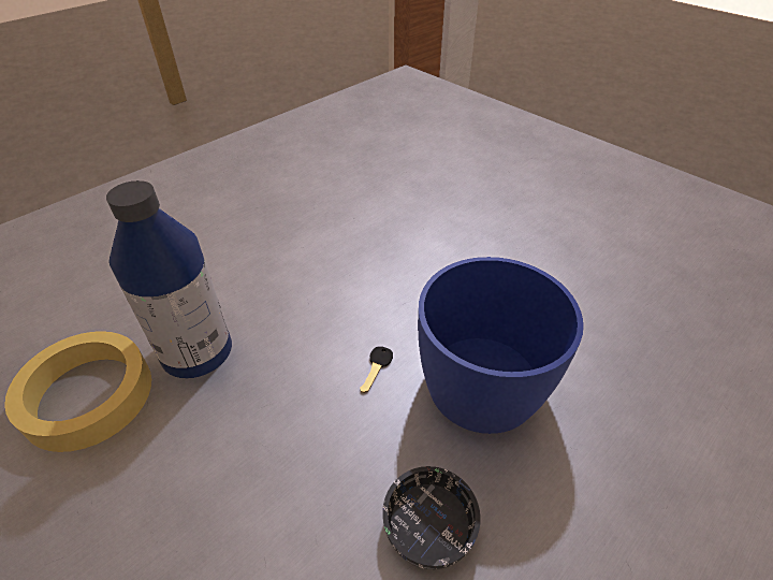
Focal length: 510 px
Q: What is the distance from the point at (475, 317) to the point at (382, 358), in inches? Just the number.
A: 3.5
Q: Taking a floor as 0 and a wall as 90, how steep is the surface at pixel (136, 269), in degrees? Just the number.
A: 61
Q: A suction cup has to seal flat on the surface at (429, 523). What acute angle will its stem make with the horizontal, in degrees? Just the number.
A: 90
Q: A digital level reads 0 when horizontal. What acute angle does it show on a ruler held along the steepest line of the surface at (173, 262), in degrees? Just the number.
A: 61
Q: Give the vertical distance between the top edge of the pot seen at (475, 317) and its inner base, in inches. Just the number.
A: 3.3
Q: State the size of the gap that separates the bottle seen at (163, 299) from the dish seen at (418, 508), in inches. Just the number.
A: 7.4
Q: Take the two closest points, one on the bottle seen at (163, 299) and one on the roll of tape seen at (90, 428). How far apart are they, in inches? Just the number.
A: 0.4
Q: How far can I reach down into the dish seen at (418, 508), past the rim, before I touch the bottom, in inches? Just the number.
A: 0.6
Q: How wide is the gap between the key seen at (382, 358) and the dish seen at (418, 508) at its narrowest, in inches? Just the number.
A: 3.4
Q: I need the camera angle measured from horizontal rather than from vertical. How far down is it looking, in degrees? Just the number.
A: 45
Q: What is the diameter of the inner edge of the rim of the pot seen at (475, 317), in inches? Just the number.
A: 4.3
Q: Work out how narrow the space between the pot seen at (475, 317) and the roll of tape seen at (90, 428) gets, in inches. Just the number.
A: 8.9
